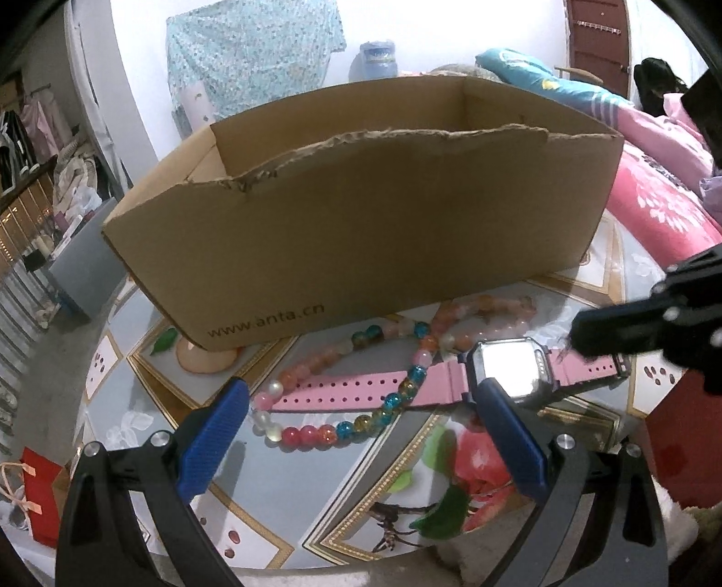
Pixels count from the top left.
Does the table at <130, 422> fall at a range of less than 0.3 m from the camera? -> Yes.
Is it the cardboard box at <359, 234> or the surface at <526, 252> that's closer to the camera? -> The cardboard box at <359, 234>.
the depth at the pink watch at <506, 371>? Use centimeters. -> About 12.0 cm.
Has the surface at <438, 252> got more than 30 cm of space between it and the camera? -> No.
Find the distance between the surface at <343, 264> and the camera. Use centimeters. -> About 13.5 cm.
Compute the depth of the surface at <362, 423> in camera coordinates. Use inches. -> About 4.9 in.
